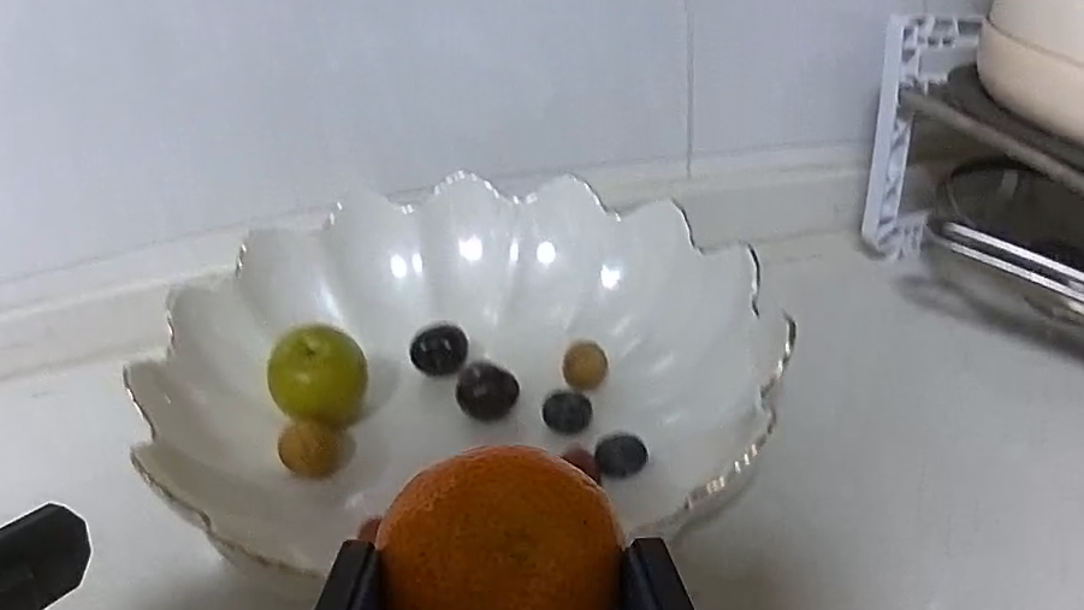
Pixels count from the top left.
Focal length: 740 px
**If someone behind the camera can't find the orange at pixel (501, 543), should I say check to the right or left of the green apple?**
right

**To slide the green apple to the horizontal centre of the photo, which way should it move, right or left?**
right

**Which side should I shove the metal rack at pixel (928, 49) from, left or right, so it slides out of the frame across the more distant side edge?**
right

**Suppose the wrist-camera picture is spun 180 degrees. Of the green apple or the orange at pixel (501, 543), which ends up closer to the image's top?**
the orange

